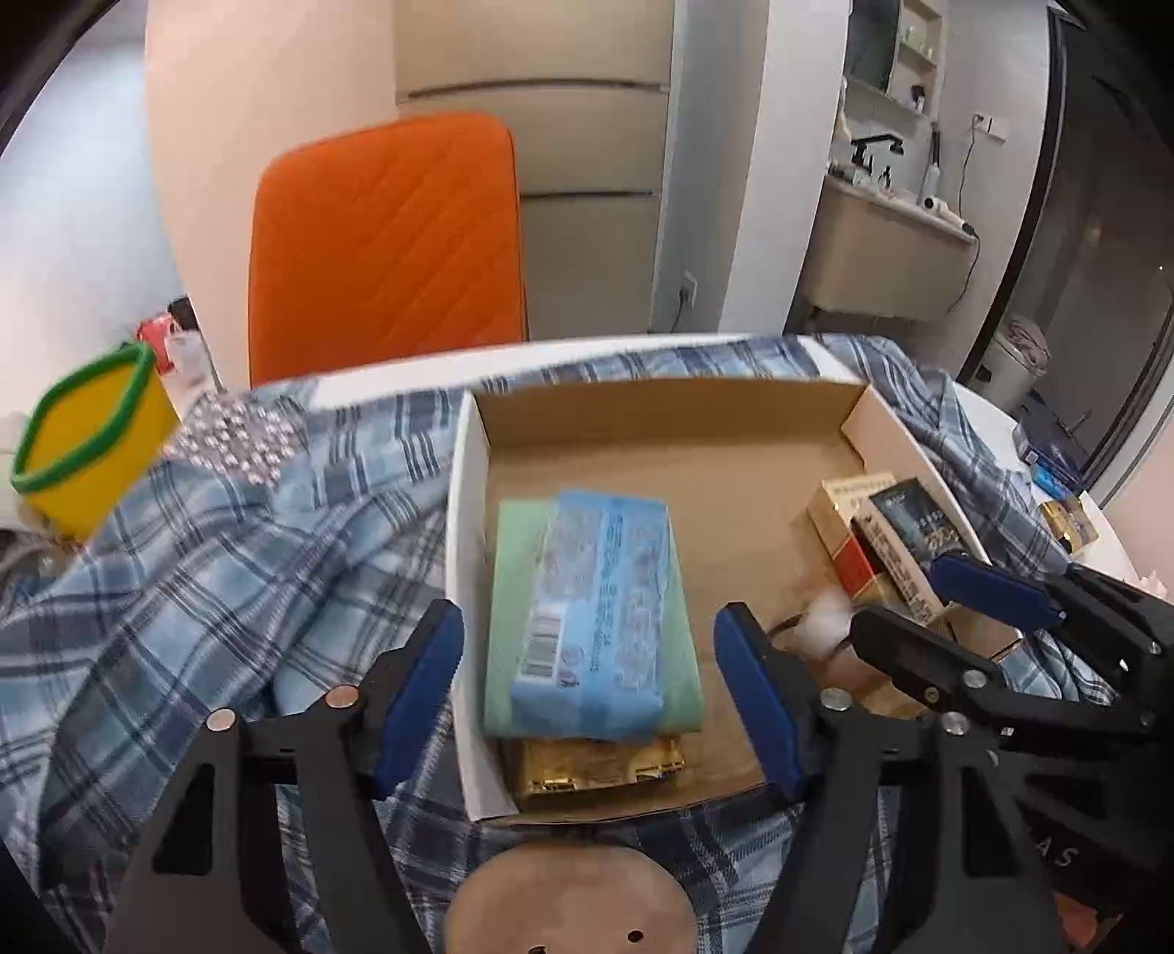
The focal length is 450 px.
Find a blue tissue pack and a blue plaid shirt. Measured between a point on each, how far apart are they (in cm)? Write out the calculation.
Blue tissue pack: pixel (602, 610), depth: about 12.3 cm
Blue plaid shirt: pixel (221, 544), depth: about 16.4 cm
Offset in the image plane: about 18.1 cm
Depth offset = 16.4 - 12.3 = 4.1 cm
Total distance = sqrt(offset in the image plane^2 + depth offset^2) = sqrt(18.1^2 + 4.1^2) = 18.6 cm
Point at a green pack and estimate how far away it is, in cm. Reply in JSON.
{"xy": [522, 558], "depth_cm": 16.6}
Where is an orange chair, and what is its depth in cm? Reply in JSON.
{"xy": [389, 250], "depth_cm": 41.2}
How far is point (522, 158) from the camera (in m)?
0.677
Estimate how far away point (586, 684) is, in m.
0.109
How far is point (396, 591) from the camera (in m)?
0.189
